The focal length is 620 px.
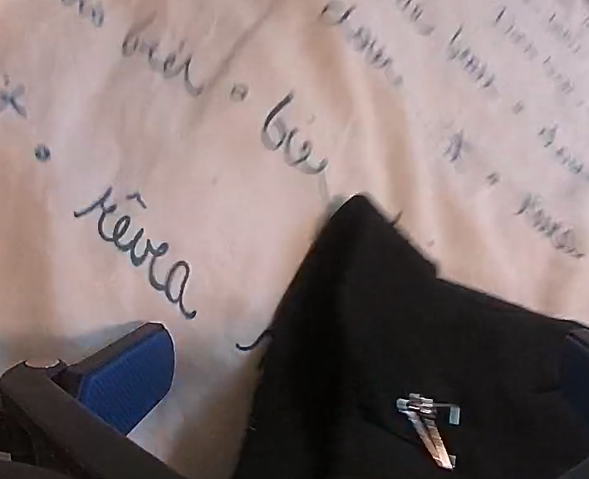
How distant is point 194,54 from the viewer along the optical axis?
0.681 feet

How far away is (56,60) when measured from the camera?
180 mm

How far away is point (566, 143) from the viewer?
0.324 metres

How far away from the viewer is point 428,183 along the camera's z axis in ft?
0.791

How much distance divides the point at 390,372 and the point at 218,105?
102mm

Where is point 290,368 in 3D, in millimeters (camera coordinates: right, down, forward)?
(-2, 36, 171)

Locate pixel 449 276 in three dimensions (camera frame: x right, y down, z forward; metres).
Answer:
(0.058, 0.014, 0.228)

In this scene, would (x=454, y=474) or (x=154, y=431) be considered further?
(x=454, y=474)

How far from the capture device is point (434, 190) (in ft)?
0.791

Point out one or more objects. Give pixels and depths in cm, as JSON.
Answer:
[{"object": "metal clasp", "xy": [429, 427], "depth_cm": 18.4}, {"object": "black pants", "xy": [384, 336], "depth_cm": 18.8}]

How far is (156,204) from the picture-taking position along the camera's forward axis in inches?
6.78

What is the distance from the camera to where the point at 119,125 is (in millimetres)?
179

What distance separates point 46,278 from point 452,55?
22.4 cm

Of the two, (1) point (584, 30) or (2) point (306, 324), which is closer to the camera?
(2) point (306, 324)

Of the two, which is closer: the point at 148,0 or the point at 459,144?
the point at 148,0

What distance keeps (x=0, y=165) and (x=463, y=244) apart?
6.75 inches

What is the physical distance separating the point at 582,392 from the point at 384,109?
0.151 metres

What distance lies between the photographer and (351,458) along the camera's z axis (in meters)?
0.166
